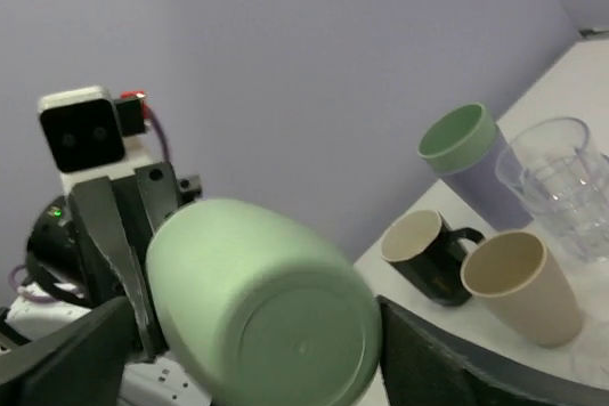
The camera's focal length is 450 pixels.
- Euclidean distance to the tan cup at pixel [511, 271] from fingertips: 15.6 in
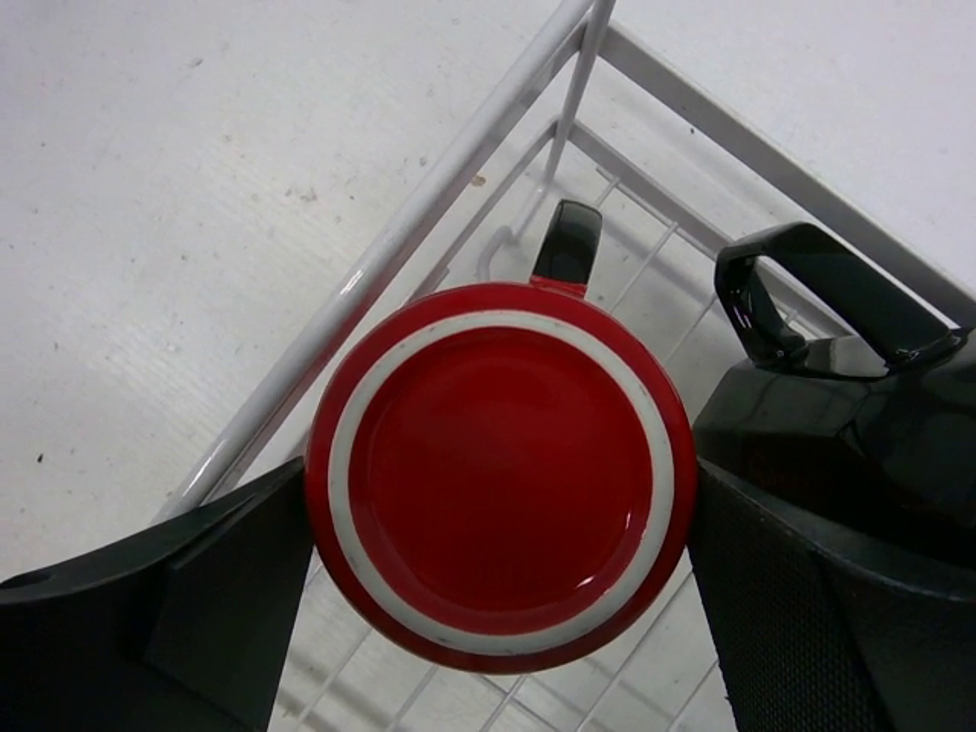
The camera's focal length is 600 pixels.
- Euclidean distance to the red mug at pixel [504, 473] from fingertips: 1.2 in
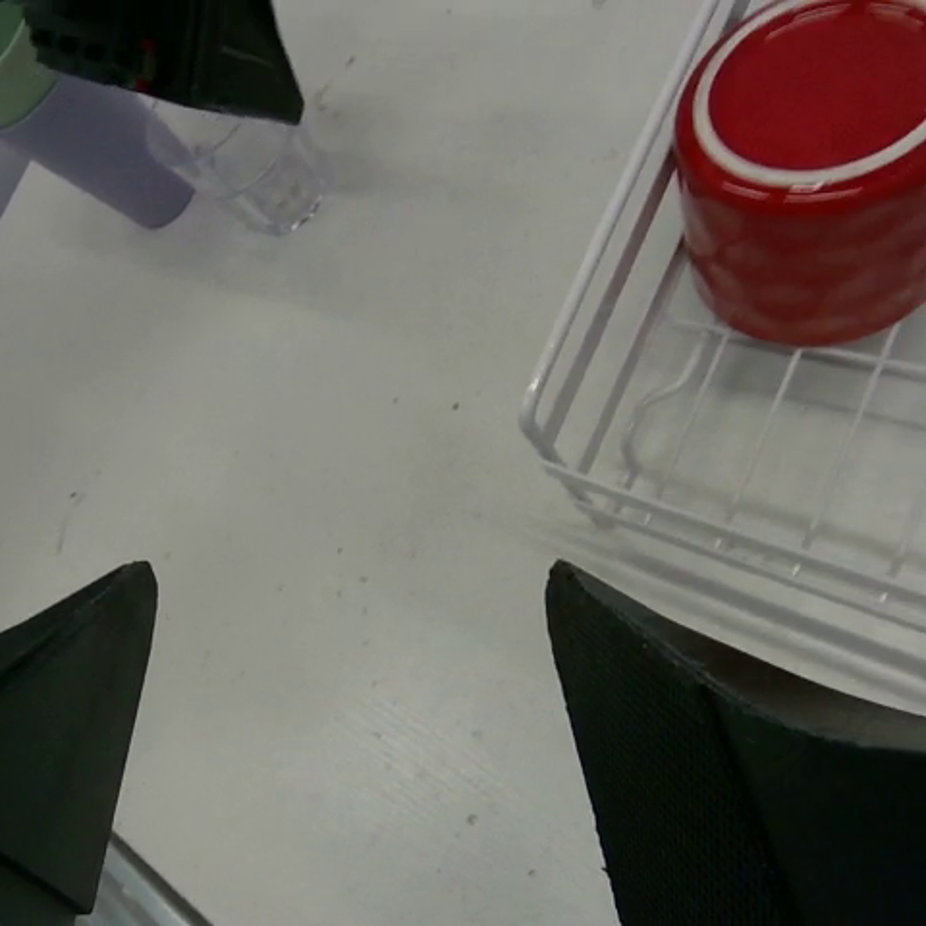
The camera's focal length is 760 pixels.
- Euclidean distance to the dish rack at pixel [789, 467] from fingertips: 9.6 in
